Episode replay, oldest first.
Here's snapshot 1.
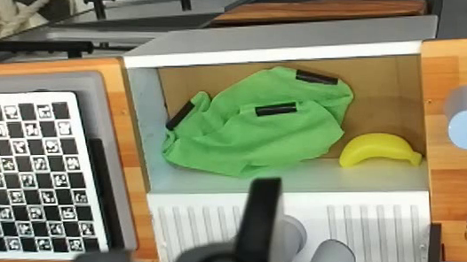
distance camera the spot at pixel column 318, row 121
76.7 centimetres
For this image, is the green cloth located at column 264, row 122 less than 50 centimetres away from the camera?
Nope
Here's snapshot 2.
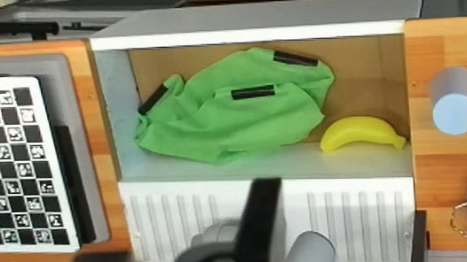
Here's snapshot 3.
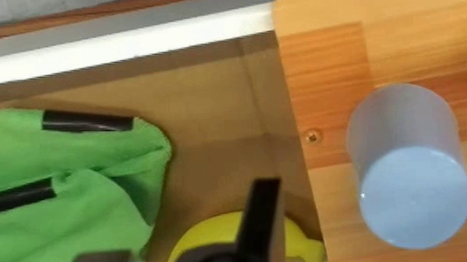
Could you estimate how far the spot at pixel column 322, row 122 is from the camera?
28.1 centimetres
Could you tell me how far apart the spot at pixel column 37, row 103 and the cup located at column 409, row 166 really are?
26.3 centimetres
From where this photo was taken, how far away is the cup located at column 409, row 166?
21.1 centimetres
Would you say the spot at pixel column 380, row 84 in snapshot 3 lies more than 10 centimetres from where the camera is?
Yep
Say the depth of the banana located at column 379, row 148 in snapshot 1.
76.1 centimetres
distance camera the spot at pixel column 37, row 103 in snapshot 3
40.9 centimetres
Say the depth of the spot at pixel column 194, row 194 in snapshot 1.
78.0 centimetres
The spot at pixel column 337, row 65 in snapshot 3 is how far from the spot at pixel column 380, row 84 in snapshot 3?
2.0 centimetres
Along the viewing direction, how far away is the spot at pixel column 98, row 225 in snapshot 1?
78.2 centimetres
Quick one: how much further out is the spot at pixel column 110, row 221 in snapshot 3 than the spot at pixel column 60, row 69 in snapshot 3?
7.3 centimetres
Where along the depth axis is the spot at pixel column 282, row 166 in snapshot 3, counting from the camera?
39.8 centimetres
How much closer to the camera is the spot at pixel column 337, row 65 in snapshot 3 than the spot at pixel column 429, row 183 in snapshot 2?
36.9 centimetres
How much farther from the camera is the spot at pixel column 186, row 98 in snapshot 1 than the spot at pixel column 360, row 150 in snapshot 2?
11.7 centimetres
